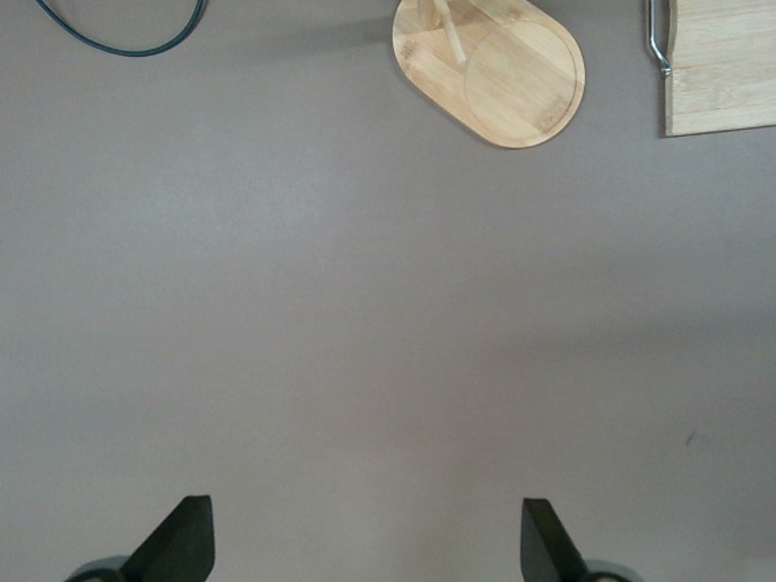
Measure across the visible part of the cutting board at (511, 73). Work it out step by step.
Actual size ~ 19.1 cm
Endpoints: (405, 73), (584, 73)
Apparent size = 584 - 405 = 179 px
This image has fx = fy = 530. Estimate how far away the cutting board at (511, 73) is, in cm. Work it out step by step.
Depth = focal length * actual size / apparent size = 530 * 19.1 / 179 = 56.6 cm
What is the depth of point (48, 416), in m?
0.68
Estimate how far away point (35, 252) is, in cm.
63.1
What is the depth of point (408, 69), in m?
0.56
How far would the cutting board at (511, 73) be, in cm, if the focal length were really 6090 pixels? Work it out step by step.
Depth = focal length * actual size / apparent size = 6090 * 19.1 / 179 = 649.8 cm
